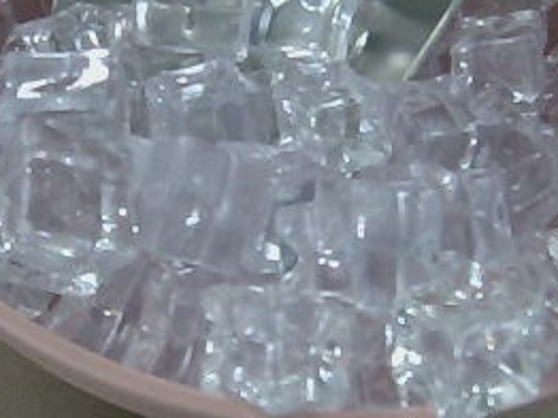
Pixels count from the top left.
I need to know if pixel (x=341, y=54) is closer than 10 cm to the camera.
no
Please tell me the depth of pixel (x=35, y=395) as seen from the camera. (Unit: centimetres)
25.0 cm
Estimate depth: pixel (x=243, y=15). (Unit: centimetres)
22.4 cm
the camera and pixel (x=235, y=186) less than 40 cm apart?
yes
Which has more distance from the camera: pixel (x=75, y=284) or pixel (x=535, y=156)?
pixel (x=535, y=156)
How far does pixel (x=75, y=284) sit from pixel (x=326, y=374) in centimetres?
5.1 cm
